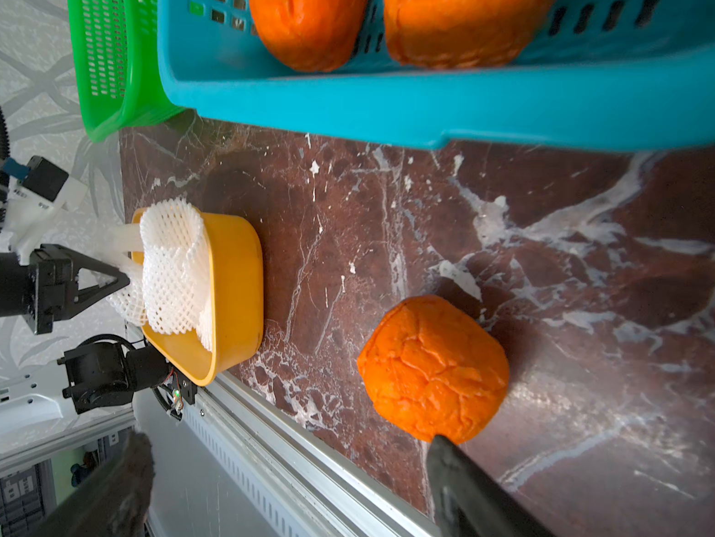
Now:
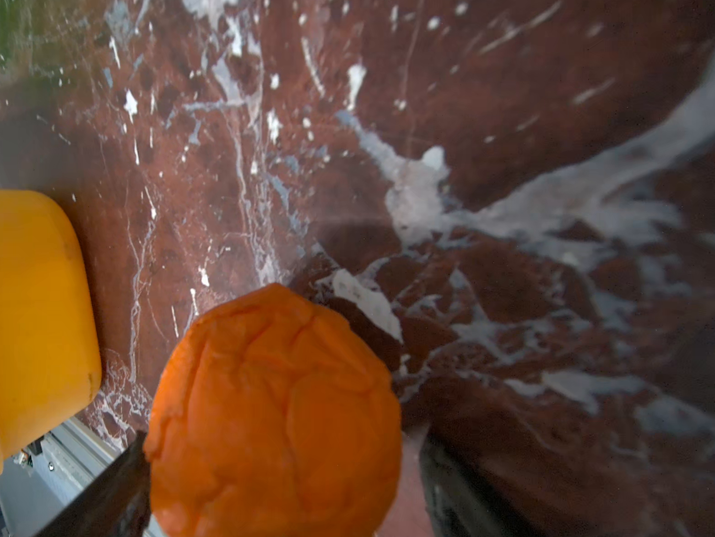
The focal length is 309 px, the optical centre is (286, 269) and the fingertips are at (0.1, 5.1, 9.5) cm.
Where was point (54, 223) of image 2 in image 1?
[252, 235]
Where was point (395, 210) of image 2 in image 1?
[478, 227]
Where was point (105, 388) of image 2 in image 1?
[261, 348]
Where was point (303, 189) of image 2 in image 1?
[423, 216]
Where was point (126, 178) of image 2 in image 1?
[304, 209]
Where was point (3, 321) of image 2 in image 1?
[230, 288]
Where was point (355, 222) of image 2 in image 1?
[454, 234]
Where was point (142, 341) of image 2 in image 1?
[298, 311]
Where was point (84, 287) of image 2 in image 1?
[261, 277]
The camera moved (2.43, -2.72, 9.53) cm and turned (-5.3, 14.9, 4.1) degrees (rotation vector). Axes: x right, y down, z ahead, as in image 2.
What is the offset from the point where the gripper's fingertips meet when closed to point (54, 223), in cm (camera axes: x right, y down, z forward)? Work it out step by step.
In image 1: (252, 235)
Lens distortion: small
With the camera's turn undone = (252, 235) rotated by (5.3, -14.9, -4.1) degrees = (161, 208)
Disparity in x = 161 - 54 = 107 px
Pixels from centre = 161 - 286 = -125 px
Depth = (focal length * move right - pixels from centre * move ahead) / disparity = (309 * 2.43 - (-125) * 9.53) / 107 = (750.87 - (-1191.25)) / 107 = 1942.12 / 107 = 18.2 cm
Right of the camera ≈ -13.6 cm
Down from the camera ≈ -2.5 cm
Offset = (right, down, depth) - fingertips = (-13.6, -2.5, 18.2) - (0.1, 5.1, 9.5) = (-13.7, -7.6, 8.7) cm
Is that point where the fingertips would close? no
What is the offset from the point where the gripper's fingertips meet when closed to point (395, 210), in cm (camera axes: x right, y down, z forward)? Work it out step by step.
In image 1: (478, 227)
Lens distortion: small
With the camera's turn undone = (478, 227) rotated by (5.3, -14.9, -4.1) degrees = (379, 194)
Disparity in x = 379 - 395 = -16 px
Pixels from centre = 379 - 286 = 93 px
Depth = (focal length * move right - pixels from centre * move ahead) / disparity = (309 * 2.43 - 93 * 9.53) / (-16) = (750.87 - 886.29) / (-16) = -135.42 / (-16) = 8.5 cm
Right of the camera = (x - centre x) * depth / focal length = (395 - 286) * 8.5 / 309 = 3.0 cm
Down from the camera = (y - centre y) * depth / focal length = (210 - 269) * 8.5 / 309 = -1.6 cm
Offset = (right, down, depth) - fingertips = (3.0, -1.6, 8.5) - (0.1, 5.1, 9.5) = (2.9, -6.7, -1.0) cm
Is that point where the fingertips would close? no
